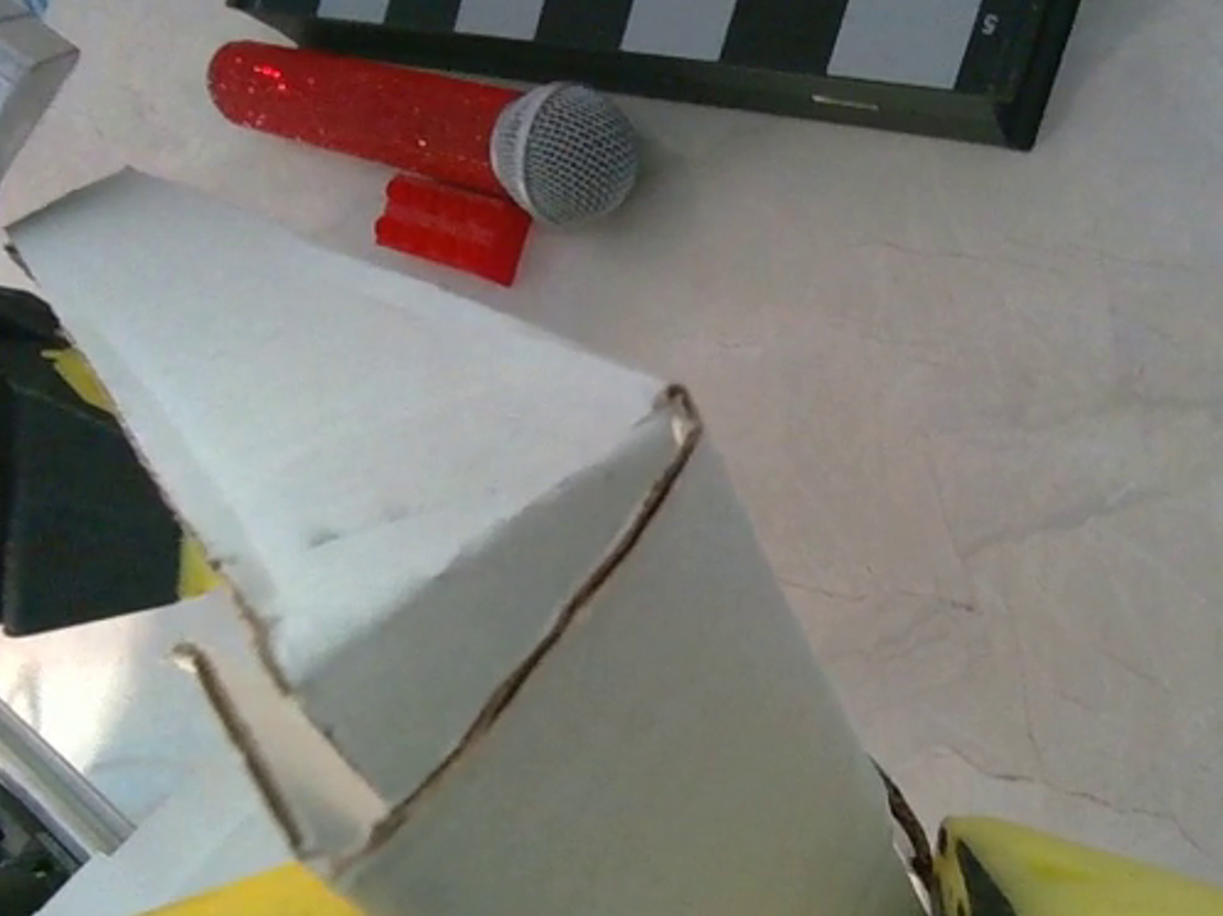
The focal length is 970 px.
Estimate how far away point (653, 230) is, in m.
0.372
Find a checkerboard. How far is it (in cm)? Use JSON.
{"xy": [857, 3], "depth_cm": 29.5}
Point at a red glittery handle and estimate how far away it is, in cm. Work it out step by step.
Pixel: (419, 121)
Edge pixels: (350, 154), (369, 62)
Size in pixels = √((369 - 350)² + (154 - 62)²) = 94 px
True size ≈ 3.7 cm
Depth = focal length · true size / size in pixels = 970 · 3.7 / 94 = 38.2 cm
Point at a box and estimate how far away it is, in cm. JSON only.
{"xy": [530, 705], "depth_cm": 5.4}
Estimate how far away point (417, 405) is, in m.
0.066
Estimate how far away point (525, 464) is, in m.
0.056
